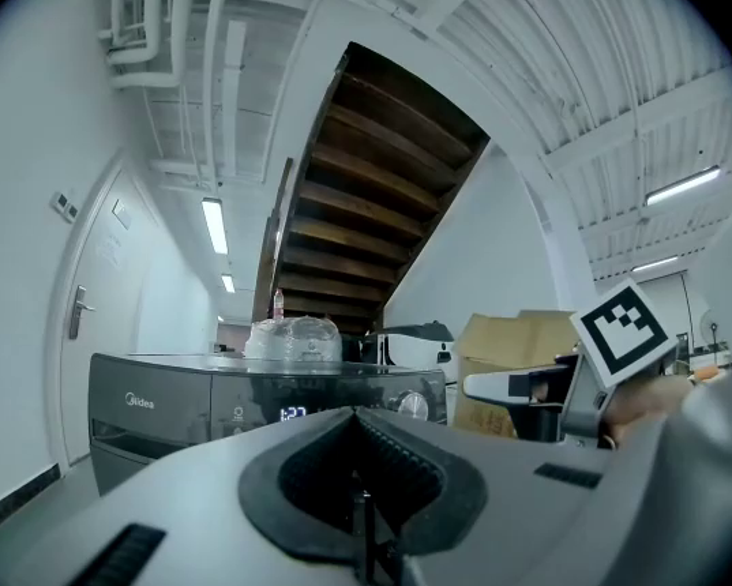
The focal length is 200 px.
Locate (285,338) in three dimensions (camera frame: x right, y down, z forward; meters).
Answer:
(-0.442, 0.250, 1.059)

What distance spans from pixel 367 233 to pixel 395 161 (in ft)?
2.091

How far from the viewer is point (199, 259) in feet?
9.406

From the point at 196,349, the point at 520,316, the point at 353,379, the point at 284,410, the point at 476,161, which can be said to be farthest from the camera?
the point at 196,349

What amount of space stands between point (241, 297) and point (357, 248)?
131.32 inches

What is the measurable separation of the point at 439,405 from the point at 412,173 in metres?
1.661

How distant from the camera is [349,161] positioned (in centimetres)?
130.7

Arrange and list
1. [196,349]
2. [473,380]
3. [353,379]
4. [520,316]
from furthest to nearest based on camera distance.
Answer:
[196,349], [520,316], [353,379], [473,380]

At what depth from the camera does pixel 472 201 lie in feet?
5.268

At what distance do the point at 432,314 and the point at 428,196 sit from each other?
103.0 centimetres

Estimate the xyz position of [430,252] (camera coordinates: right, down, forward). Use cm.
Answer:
(61.7, -39.1, 194.5)

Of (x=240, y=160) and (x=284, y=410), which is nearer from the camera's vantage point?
(x=284, y=410)

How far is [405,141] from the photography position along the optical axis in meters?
1.331

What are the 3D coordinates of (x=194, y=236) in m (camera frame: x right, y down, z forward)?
(-2.546, -0.906, 2.466)

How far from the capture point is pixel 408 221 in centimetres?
178.4

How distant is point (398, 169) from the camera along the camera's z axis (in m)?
1.479

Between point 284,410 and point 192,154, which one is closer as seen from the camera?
point 284,410

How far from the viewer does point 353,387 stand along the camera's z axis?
264mm

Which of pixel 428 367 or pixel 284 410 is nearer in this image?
pixel 284 410

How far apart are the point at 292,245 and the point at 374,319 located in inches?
51.94

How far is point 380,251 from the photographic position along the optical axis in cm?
185.6

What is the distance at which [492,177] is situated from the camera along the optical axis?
57.38 inches

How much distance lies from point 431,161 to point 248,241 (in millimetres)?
2598
